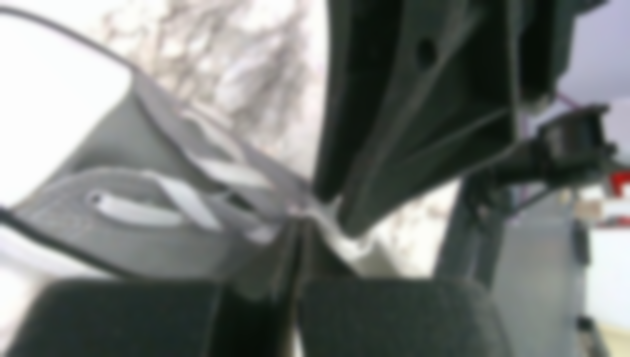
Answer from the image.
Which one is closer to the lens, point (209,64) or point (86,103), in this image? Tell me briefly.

From the camera's viewpoint, the closer of point (209,64) and point (86,103) is point (86,103).

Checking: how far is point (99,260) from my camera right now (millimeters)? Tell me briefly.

Point (99,260) is at a depth of 127 millimetres.

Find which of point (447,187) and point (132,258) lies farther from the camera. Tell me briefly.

Comparing point (447,187) with point (132,258), the object at greater depth is point (447,187).

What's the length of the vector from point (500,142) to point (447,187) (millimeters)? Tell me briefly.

From point (500,142) to point (447,187) it is 270 millimetres.

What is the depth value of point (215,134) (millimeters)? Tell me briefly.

The z-distance from the camera to point (215,134) is 143 millimetres.

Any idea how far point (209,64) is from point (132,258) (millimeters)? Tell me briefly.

Point (132,258) lies at a distance from point (209,64) of about 127 millimetres.

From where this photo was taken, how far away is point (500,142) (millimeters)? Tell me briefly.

The camera is separated from point (500,142) by 129 millimetres.

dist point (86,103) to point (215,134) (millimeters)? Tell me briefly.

As the crow flies, point (86,103) to point (215,134) is 48 millimetres.

